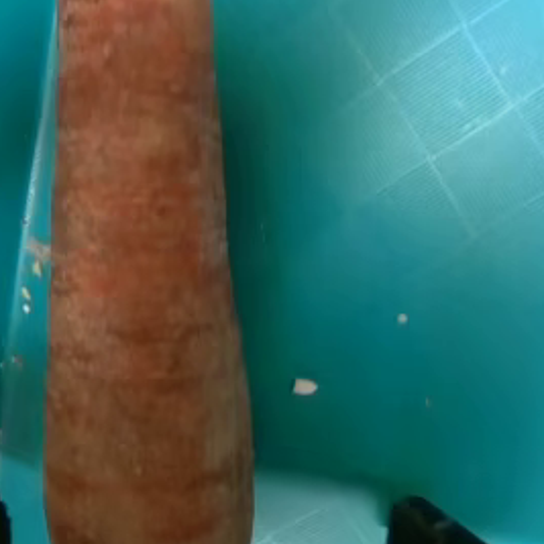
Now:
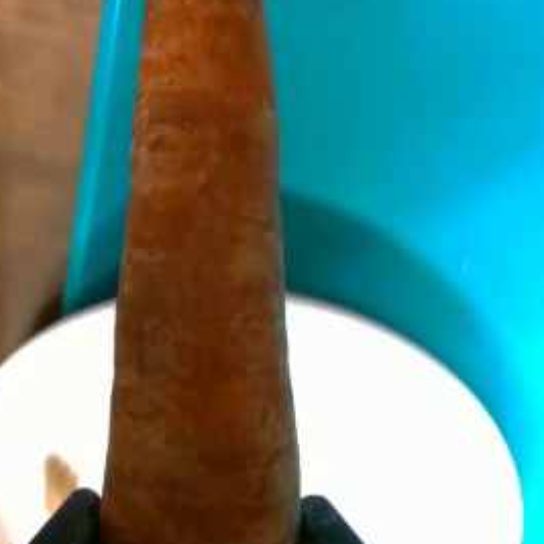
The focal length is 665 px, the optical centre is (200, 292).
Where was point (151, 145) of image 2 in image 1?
moved
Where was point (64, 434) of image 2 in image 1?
out of view
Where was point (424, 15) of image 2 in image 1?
[367, 503]
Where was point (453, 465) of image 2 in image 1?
out of view
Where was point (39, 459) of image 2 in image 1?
out of view
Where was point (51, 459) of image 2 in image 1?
out of view
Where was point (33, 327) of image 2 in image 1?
out of view
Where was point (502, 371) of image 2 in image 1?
out of view
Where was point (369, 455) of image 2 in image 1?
out of view
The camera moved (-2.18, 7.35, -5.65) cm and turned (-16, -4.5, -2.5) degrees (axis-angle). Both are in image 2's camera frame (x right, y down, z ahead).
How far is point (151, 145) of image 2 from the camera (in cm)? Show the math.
Match in image 1: it moved, so can't triangulate
Depth ≈ 9.0 cm
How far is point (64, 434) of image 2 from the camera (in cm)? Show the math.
Match in image 1: out of view, so can't triangulate
Depth ≈ 22.9 cm
